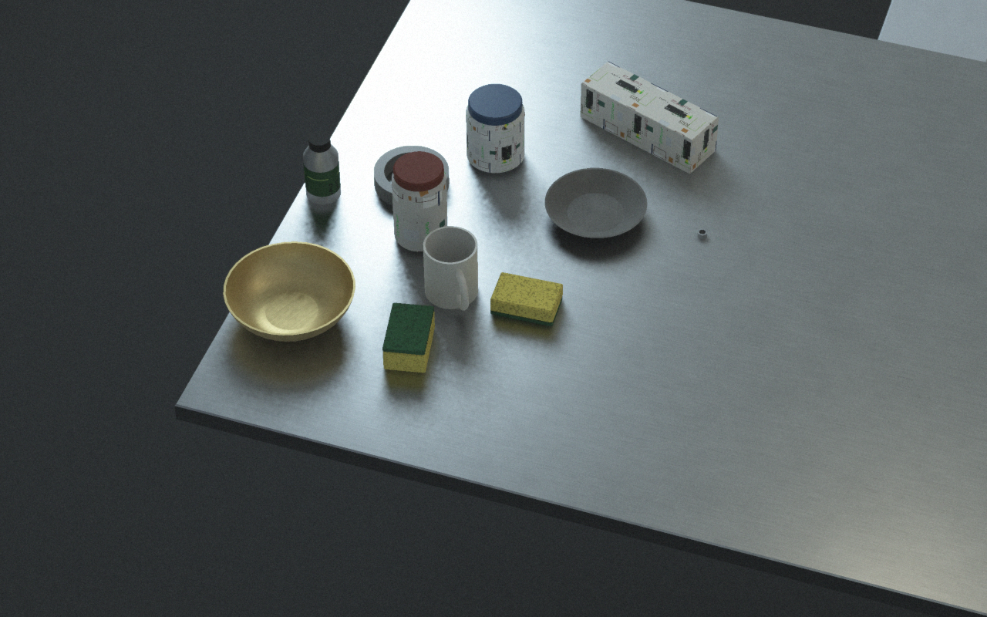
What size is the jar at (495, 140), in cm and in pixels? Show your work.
Real size ≈ 12.5 cm
Edges: (495, 83), (495, 173)
Apparent size = 173 - 83 = 90 px
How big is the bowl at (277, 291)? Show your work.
Real size ≈ 17.2 cm
Edges: (224, 291), (354, 291)
Apparent size = 354 - 224 = 130 px
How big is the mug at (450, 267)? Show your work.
Real size ≈ 11.0 cm
Edges: (450, 226), (450, 308)
Apparent size = 308 - 226 = 82 px
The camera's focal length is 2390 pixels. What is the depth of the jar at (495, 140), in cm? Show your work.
Distance = focal length · real size / apparent size = 2390 · 12.5 / 90 = 331.9 cm
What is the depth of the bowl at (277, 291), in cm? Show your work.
Distance = focal length · real size / apparent size = 2390 · 17.2 / 130 = 316.2 cm
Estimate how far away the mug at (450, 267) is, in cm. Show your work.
Distance = focal length · real size / apparent size = 2390 · 11.0 / 82 = 320.6 cm
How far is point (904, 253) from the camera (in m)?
3.250
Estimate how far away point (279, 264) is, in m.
3.209
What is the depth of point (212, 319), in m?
4.404
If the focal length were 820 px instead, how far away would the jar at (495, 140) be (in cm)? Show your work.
Distance = focal length · real size / apparent size = 820 · 12.5 / 90 = 113.9 cm
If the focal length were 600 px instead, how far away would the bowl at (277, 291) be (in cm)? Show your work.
Distance = focal length · real size / apparent size = 600 · 17.2 / 130 = 79.4 cm
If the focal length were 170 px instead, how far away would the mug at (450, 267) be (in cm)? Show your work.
Distance = focal length · real size / apparent size = 170 · 11.0 / 82 = 22.8 cm
